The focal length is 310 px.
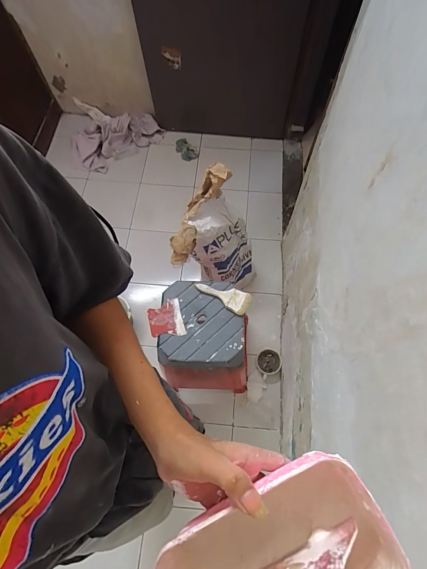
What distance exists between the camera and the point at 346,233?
27.08 inches

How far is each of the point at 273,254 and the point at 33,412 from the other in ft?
4.909

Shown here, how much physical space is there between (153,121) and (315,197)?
49.92 inches

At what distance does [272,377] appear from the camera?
1323 millimetres

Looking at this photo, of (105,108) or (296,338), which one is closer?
(296,338)

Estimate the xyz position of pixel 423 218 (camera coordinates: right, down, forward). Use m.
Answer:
(0.275, -0.085, 0.398)

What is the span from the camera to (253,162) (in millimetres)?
1902

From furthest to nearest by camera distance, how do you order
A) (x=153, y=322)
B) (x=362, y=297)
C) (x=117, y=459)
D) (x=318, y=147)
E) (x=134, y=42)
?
(x=134, y=42) → (x=318, y=147) → (x=153, y=322) → (x=362, y=297) → (x=117, y=459)

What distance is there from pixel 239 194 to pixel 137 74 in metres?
0.773

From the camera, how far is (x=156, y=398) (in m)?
0.336

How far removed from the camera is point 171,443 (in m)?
0.299

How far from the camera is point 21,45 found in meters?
1.474

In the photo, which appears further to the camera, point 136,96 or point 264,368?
point 136,96

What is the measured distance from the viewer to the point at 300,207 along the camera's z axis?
125.5 cm

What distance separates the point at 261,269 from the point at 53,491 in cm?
142.7

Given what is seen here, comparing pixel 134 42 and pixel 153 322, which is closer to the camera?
pixel 153 322

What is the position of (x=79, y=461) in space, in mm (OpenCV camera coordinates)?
(-115, 153, 266)

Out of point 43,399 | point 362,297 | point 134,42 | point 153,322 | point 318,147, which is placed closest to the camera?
point 43,399

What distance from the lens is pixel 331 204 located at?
86.0cm

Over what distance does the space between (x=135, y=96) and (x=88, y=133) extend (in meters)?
0.322

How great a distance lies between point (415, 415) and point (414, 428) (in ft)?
0.062

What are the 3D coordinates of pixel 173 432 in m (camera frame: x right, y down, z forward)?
(-0.040, 0.151, 0.312)

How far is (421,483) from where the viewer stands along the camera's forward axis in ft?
1.143
